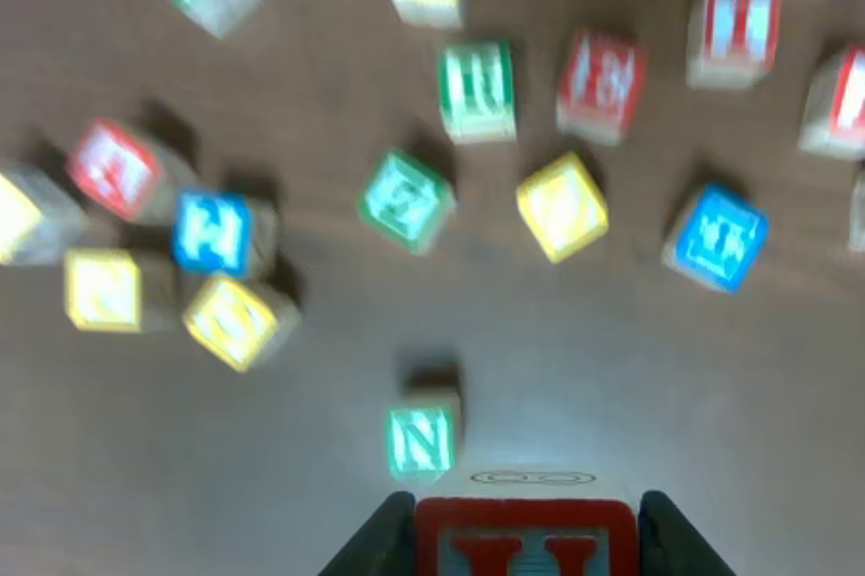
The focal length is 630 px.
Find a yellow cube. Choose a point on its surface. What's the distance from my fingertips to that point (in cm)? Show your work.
Where the fingertips would meet: pixel (509, 530), depth ≈ 9.5 cm
Yellow cube: pixel (237, 314), depth ≈ 26.8 cm
Ahead = object depth − fingertip depth = 26.8 − 9.5 = 17.3 cm
Right of the fingertips ≈ -11.8 cm
Down from the fingertips ≈ -3.1 cm
Straight-line distance = √(ahead² + right² + down²) = √(17.3² + (-11.8)² + (-3.1)²) = 21.2 cm
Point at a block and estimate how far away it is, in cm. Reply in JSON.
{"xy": [6, 205], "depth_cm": 26.6}
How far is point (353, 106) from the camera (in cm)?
28.9
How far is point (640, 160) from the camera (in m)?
0.29
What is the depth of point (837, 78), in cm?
25.5
